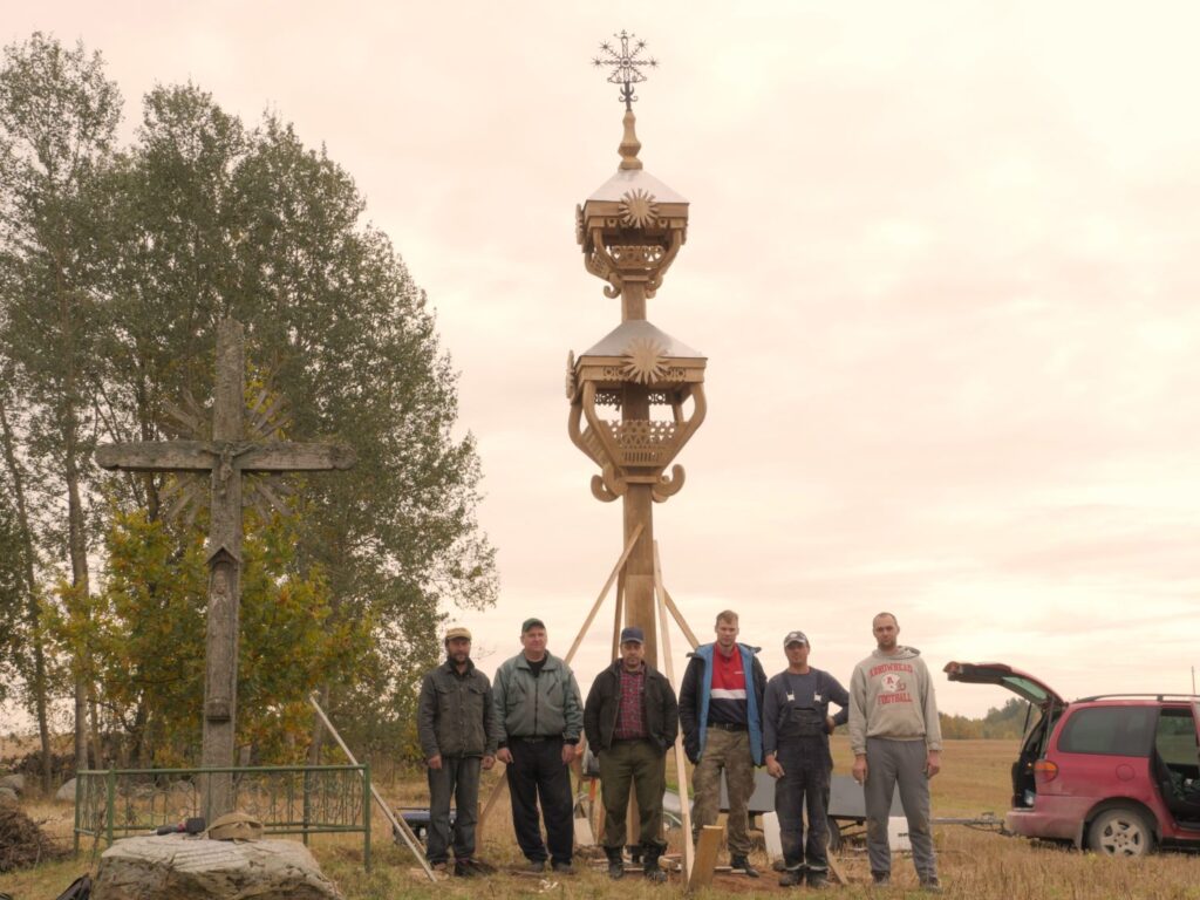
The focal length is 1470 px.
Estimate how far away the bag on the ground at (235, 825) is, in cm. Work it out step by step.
Endpoints: (207, 828), (263, 828)
True size ≈ 35.2 cm
Size in the image = 263 - 207 = 56 px
Distance from the camera = focal length × true size / size in the image = 1470 × 35.2 / 56 = 924.0 cm
